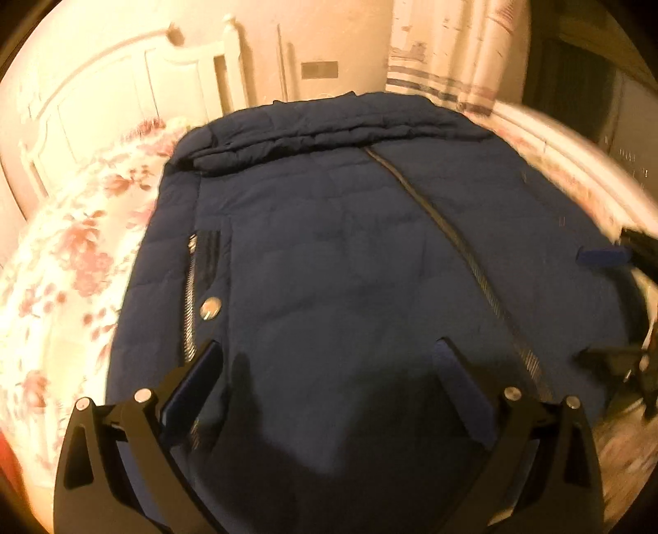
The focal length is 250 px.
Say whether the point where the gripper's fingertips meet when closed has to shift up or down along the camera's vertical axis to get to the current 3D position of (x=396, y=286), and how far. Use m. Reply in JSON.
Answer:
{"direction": "up", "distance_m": 0.025}

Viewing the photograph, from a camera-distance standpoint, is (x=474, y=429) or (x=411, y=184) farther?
(x=411, y=184)

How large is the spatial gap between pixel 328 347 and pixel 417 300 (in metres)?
0.060

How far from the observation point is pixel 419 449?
0.087 meters

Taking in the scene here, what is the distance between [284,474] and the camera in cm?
8.4

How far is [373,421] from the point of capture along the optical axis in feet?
0.327

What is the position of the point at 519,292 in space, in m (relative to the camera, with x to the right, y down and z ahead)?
(0.136, 0.016, 0.144)

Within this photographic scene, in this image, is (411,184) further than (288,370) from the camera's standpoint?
Yes

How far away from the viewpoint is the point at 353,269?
6.48 inches

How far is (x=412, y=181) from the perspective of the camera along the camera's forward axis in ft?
0.764

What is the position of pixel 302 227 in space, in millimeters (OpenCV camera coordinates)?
(-20, -34, 194)

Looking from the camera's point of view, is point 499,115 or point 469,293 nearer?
point 469,293

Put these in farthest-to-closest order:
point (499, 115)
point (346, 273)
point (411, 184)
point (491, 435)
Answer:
point (499, 115) > point (411, 184) > point (346, 273) > point (491, 435)

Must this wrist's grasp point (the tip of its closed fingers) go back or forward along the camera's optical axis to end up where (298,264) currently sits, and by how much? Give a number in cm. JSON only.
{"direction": "forward", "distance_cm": 3.9}

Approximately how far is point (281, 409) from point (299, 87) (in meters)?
1.283

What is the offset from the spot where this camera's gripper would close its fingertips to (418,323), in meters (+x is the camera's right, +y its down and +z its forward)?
(0.051, -0.005, 0.005)

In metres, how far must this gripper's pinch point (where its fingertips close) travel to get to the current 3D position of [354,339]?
0.014

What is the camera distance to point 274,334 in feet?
0.451

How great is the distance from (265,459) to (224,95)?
1.277m

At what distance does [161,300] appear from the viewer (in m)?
0.151

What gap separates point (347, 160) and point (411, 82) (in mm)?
863

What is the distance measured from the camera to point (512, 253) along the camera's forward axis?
0.167 meters

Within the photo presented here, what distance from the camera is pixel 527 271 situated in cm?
15.5

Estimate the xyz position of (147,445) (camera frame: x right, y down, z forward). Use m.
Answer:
(-0.047, 0.046, 0.042)

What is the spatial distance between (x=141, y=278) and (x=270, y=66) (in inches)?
46.45

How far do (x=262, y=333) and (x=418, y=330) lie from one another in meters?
0.087

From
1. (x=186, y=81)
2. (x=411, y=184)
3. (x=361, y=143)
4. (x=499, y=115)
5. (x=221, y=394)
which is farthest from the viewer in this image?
(x=186, y=81)
